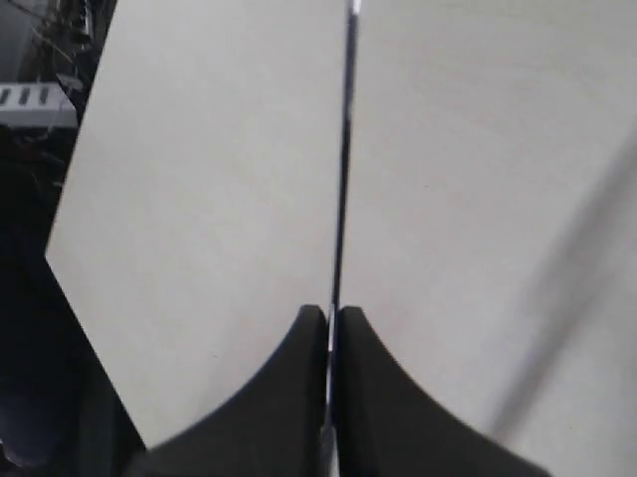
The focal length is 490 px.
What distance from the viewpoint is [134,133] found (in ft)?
1.371

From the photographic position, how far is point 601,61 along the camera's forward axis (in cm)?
18.2

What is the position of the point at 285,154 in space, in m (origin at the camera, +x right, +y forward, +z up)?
(-0.019, 0.291, 0.039)

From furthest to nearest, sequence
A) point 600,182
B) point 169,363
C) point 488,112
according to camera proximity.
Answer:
point 169,363 > point 488,112 > point 600,182

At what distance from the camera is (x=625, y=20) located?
0.177 m

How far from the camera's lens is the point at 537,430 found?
19.2 centimetres

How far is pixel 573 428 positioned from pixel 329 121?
17.9 centimetres

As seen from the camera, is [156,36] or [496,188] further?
[156,36]

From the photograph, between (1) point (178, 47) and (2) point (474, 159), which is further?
(1) point (178, 47)

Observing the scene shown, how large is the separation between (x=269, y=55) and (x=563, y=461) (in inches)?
10.13

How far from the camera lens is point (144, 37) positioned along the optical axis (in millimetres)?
410

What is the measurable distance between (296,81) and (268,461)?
25.5cm

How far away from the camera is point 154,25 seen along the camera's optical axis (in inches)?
15.73

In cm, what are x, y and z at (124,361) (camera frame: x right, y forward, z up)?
(-16.4, 42.2, -12.1)

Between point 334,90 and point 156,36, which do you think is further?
point 156,36

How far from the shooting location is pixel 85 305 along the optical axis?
18.81 inches

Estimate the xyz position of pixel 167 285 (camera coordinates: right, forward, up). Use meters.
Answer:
(-0.115, 0.378, -0.051)

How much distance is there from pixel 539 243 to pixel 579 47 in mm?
76

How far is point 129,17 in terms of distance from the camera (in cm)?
42.8

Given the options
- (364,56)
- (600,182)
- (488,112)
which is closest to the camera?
(600,182)

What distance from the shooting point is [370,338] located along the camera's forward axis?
0.099 metres

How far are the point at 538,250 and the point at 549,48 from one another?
0.262ft

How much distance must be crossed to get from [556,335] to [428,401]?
0.134 m
